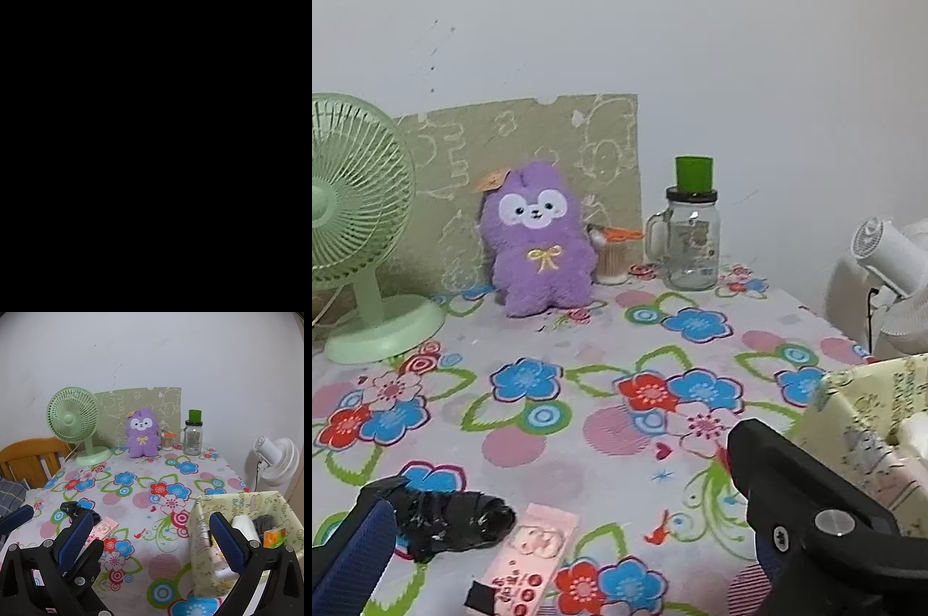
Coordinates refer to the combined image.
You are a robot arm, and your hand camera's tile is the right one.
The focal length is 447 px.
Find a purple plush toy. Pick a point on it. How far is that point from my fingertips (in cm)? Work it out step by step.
Where the fingertips would meet: at (572, 490), depth ~ 13.1 cm
Purple plush toy: at (542, 239), depth ~ 55.0 cm
Forward = object depth - fingertip depth = 55.0 - 13.1 = 41.9 cm
Right of the fingertips ~ -3.9 cm
Down from the fingertips ~ -20.8 cm
Straight-line distance = sqrt(forward**2 + right**2 + down**2) = sqrt(41.9**2 + (-3.9)**2 + (-20.8)**2) = 46.9 cm
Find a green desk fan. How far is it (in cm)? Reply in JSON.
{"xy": [323, 216], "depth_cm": 37.1}
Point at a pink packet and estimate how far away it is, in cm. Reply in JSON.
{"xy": [530, 565], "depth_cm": 25.5}
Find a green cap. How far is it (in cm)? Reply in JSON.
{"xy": [694, 174], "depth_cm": 53.0}
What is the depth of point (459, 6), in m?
0.455
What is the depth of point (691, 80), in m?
0.579
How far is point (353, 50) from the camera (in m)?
0.451
